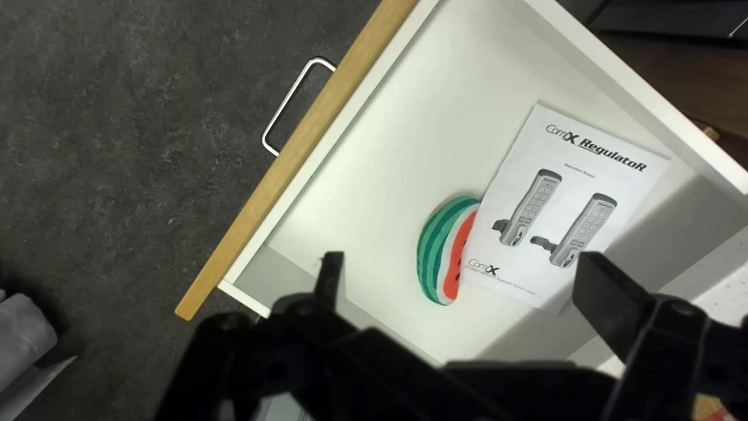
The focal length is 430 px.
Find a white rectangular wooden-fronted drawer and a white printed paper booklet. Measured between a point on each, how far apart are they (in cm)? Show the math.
White rectangular wooden-fronted drawer: at (380, 158), depth ≈ 46.6 cm
White printed paper booklet: at (558, 211), depth ≈ 46.1 cm
Offset across the image ≈ 20.1 cm
Depth offset = 46.6 - 46.1 = 0.5 cm
Straight-line distance = sqrt(offset across the image^2 + depth offset^2) = sqrt(20.1^2 + 0.5^2) = 20.1 cm
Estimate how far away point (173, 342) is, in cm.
172.5
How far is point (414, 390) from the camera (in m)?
0.080
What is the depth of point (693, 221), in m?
0.416
